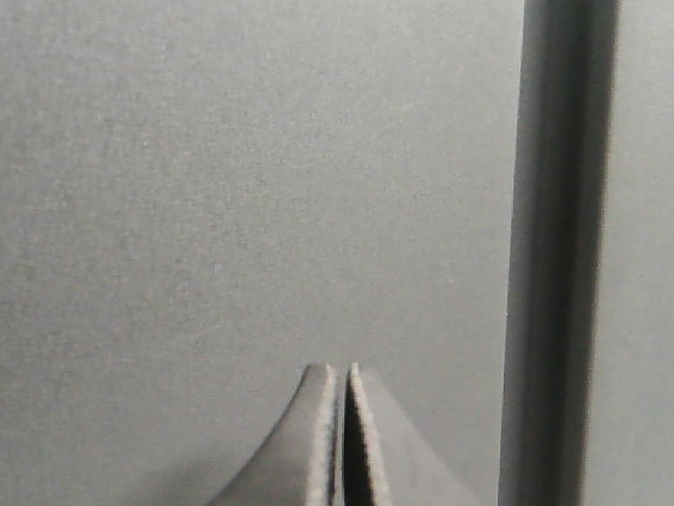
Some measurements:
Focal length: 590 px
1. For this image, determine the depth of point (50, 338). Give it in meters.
about 0.158m
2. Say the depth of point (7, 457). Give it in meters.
about 0.157m
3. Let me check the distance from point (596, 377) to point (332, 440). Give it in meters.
about 0.266m
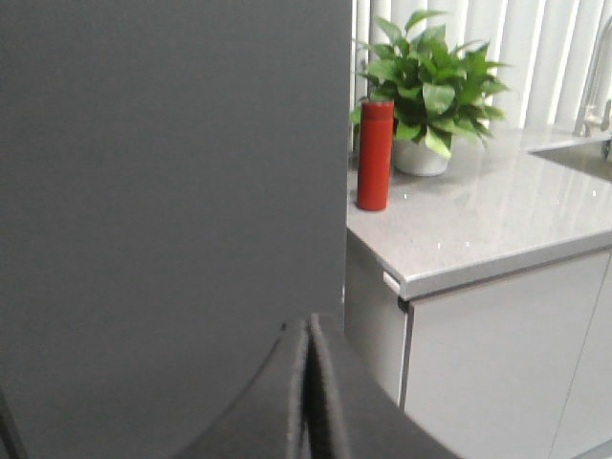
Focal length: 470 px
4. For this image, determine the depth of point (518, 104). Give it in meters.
about 1.543m
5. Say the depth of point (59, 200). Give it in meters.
about 0.468m
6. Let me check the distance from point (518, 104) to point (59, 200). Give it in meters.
about 1.467m
